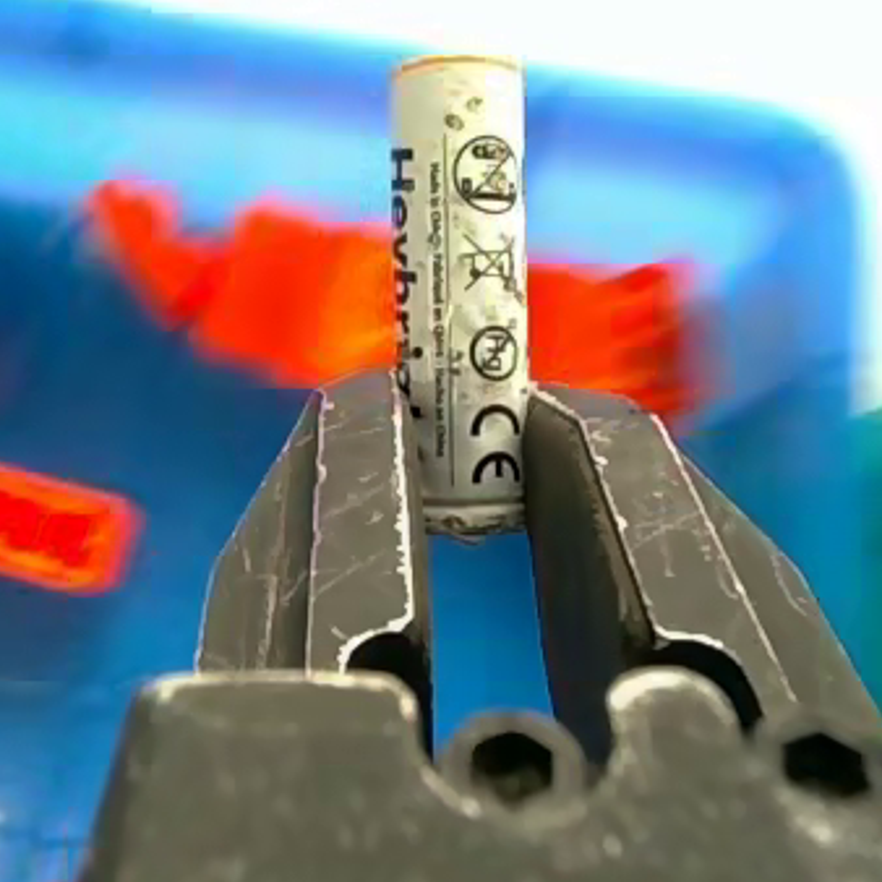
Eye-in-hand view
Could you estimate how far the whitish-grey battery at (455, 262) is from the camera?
It's roughly 10.2 cm from the lens.
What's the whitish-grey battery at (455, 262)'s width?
Approximately 1.3 cm.
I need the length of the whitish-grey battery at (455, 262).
Estimated 4.7 cm.
